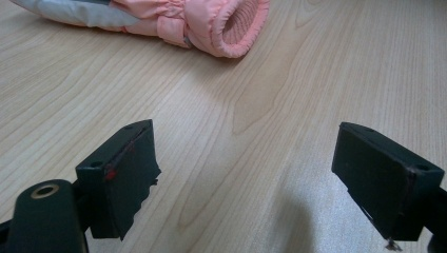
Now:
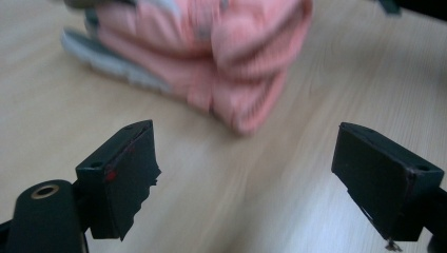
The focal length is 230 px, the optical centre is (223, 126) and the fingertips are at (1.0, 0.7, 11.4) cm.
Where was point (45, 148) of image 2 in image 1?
out of view
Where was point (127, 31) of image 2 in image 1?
out of view
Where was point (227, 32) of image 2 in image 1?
out of view
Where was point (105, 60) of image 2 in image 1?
[56, 2]
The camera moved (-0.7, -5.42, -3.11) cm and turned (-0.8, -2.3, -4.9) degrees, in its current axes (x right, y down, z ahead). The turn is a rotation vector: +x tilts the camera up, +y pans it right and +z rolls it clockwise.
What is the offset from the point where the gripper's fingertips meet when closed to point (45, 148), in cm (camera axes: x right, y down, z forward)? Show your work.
In image 1: out of view, so can't triangulate
Depth by eye ≈ 18.9 cm
Right of the camera ≈ -14.8 cm
Down from the camera ≈ 1.8 cm
From the fingertips = (right, down, depth) - fingertips = (-14.8, 1.8, 18.9) - (1.0, 0.7, 11.4) = (-15.8, 1.1, 7.5) cm
If I closed now, would that point be between the fingertips? no
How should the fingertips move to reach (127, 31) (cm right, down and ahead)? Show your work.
In image 1: out of view, so can't triangulate
Depth by eye ≈ 20.4 cm
Right of the camera ≈ -8.7 cm
Down from the camera ≈ -8.6 cm
From the fingertips = (right, down, depth) - fingertips = (-8.7, -8.6, 20.4) - (1.0, 0.7, 11.4) = (-9.7, -9.3, 9.0) cm
If I closed now, would that point be between the fingertips? no
